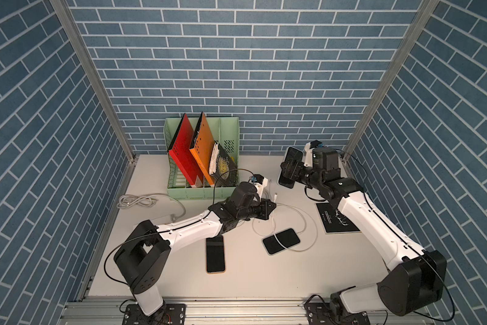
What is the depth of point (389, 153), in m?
0.939
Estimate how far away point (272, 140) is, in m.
1.192
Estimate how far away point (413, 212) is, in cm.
82.1
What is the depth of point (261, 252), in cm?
89.6
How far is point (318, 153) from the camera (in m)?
0.617
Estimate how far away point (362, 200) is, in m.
0.536
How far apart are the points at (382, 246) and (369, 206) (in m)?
0.106
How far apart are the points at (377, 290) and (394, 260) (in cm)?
9.5
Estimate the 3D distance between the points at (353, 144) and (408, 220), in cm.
49.0
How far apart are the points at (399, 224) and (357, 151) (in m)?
0.436
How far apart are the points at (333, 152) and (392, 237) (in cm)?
24.3
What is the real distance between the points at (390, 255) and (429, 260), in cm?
6.0
